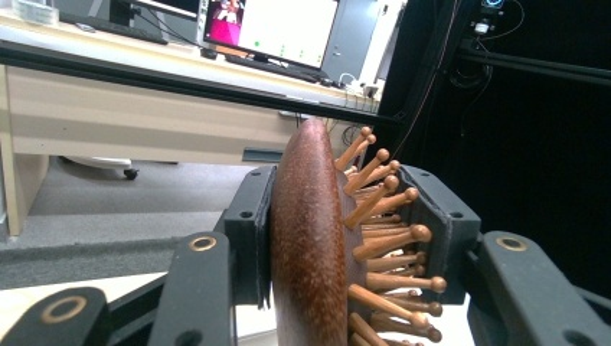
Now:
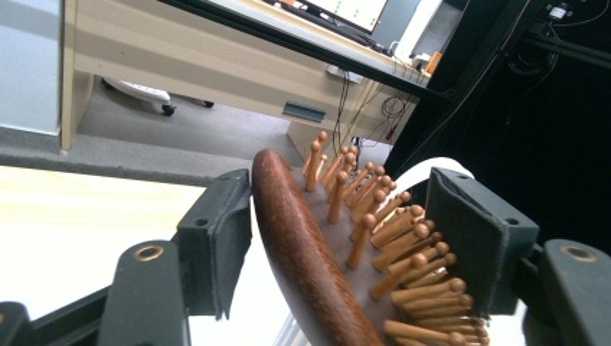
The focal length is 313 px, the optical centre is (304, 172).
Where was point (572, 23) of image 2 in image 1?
[497, 35]
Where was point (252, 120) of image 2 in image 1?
[221, 169]
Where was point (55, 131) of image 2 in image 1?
[1, 219]
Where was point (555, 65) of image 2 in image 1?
[491, 75]
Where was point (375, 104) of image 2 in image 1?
[335, 136]
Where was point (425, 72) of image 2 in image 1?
[378, 98]
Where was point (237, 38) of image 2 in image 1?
[181, 96]
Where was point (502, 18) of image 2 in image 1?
[433, 39]
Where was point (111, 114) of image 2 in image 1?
[69, 188]
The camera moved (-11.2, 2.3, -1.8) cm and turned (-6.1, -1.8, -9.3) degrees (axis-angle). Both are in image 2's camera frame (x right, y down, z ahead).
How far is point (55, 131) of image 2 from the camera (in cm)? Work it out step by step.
In image 1: (1, 219)
Lens distortion: small
Without the rotation = (1, 219) rotated by (6.1, 1.8, 9.3) degrees = (19, 138)
Shift in x = 19 - 55 = -36 px
Pixels from centre = 19 - 304 = -285 px
Depth = (focal length * move right - pixels from centre * move ahead) / shift = (313 * (-11.2) - (-285) * (-1.8)) / (-36) = (-3505.6 - 513) / (-36) = -4018.6 / (-36) = 111.6 cm
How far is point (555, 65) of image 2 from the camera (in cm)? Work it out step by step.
In image 1: (491, 75)
Lens distortion: small
Without the rotation = (491, 75) rotated by (6.1, 1.8, 9.3) degrees = (528, 70)
Shift in x = 528 - 555 = -27 px
Pixels from centre = 528 - 304 = 224 px
Depth = (focal length * move right - pixels from centre * move ahead) / shift = (313 * (-11.2) - 224 * (-1.8)) / (-27) = (-3505.6 - (-403.2)) / (-27) = -3102.4 / (-27) = 114.9 cm
